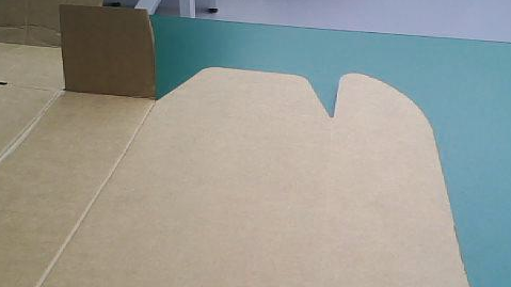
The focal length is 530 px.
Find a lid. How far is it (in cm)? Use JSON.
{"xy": [273, 176], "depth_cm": 44.9}
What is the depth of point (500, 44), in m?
0.708
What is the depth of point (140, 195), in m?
0.417
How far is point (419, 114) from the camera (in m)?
0.547
